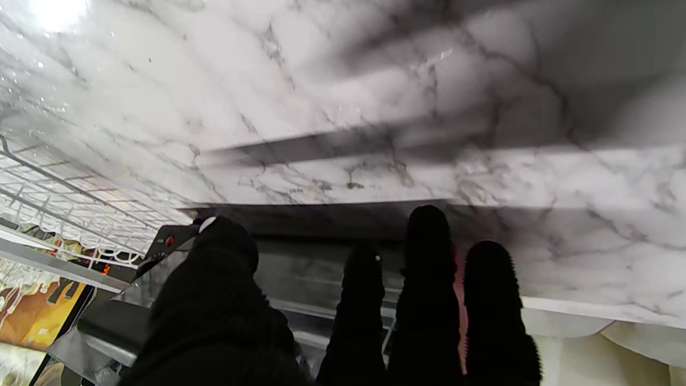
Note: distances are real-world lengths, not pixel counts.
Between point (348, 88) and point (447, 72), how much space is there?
0.04 m

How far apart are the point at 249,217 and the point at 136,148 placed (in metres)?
0.12

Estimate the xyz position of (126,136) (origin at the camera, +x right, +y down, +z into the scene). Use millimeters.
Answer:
(-165, -43, 248)

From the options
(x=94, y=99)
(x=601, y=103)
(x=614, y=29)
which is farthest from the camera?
(x=94, y=99)

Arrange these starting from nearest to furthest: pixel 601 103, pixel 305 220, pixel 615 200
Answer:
1. pixel 601 103
2. pixel 615 200
3. pixel 305 220

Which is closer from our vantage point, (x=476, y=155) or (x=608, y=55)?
(x=608, y=55)

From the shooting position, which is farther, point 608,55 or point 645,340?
point 645,340

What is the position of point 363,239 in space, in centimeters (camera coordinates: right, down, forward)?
(2.0, 4.5, 31.1)

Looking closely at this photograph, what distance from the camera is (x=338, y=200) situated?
0.25m

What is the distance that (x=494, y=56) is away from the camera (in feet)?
0.39

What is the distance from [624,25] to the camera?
0.10m

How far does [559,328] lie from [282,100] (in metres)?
0.53

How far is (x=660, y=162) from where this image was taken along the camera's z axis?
5.51 inches

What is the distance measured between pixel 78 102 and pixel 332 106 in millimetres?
186

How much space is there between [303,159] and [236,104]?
0.175 ft

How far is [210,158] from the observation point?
24.4cm

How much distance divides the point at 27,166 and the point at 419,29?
47.9 centimetres

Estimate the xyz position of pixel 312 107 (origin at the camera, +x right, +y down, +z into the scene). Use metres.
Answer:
(-0.016, -0.043, 0.167)

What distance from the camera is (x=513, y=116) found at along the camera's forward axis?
0.14 metres

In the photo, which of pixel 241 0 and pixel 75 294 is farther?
pixel 75 294

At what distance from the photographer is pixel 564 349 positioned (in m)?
0.46

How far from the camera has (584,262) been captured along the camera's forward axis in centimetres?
24.2

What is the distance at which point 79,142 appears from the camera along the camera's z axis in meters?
0.28
